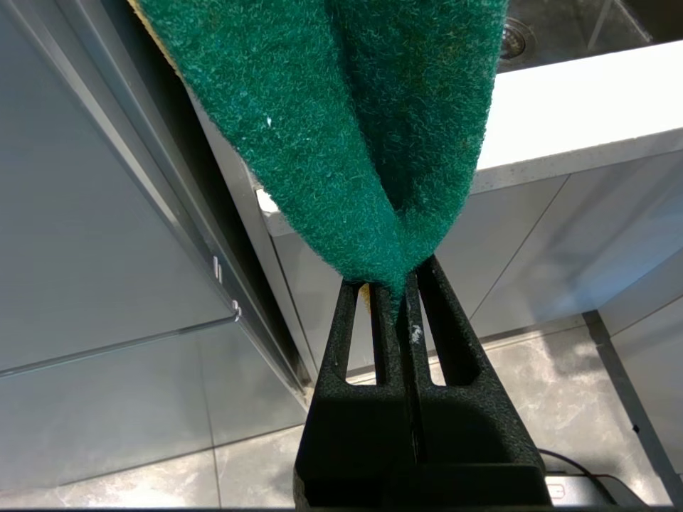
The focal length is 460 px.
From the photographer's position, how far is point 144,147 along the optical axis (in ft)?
0.81

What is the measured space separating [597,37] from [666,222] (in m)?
0.34

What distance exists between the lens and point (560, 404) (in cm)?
107.7

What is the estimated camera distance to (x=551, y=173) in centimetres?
44.4

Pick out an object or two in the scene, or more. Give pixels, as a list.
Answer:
- green sponge (352, 128)

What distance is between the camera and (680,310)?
843 mm

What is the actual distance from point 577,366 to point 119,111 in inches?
46.11

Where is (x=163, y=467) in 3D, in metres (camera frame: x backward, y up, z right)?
(-1.054, -0.481, -0.403)

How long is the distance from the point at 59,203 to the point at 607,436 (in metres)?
1.19

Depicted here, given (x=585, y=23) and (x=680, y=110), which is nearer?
(x=680, y=110)

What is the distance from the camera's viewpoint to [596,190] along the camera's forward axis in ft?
1.72

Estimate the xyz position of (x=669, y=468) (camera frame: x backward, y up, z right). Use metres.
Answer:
(-0.985, -0.468, 0.720)

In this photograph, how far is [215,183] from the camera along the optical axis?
1.199 feet

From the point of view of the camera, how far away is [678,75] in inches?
17.40

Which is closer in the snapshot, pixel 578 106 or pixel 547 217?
pixel 578 106

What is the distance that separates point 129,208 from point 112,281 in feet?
0.29

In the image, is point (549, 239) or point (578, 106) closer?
point (578, 106)

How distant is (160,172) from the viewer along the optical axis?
267mm
